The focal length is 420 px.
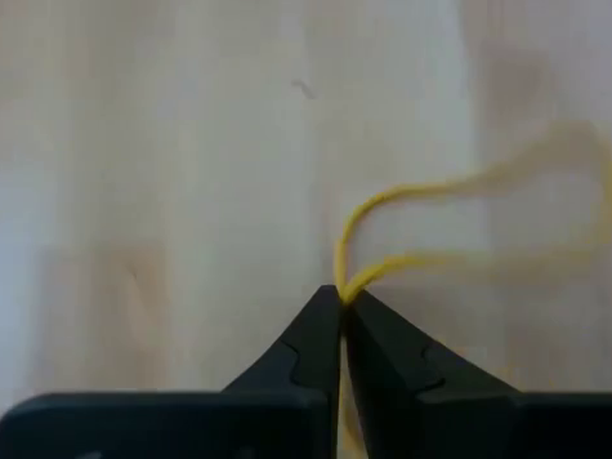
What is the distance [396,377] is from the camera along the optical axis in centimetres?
6.5

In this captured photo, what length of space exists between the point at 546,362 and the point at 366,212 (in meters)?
0.06

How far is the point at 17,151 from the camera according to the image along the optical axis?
136 millimetres

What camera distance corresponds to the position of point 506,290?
0.366 feet

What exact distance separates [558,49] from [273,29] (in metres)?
0.09

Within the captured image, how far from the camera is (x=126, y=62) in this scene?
0.14 metres

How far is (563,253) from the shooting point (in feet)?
0.37

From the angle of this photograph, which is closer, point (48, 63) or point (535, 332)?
point (535, 332)

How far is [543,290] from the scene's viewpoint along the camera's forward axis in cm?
11.1

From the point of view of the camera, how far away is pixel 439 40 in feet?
0.42

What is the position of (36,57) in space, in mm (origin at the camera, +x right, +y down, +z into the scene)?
(-93, -59, 142)

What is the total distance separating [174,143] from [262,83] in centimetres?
3.3

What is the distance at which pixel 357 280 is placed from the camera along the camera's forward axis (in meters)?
0.12

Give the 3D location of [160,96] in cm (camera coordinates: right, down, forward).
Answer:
(-4.7, -4.3, 13.4)

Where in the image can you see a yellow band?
(495,222)

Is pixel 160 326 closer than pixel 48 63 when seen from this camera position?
Yes

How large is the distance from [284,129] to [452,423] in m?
0.10

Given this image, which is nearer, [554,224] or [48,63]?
[554,224]
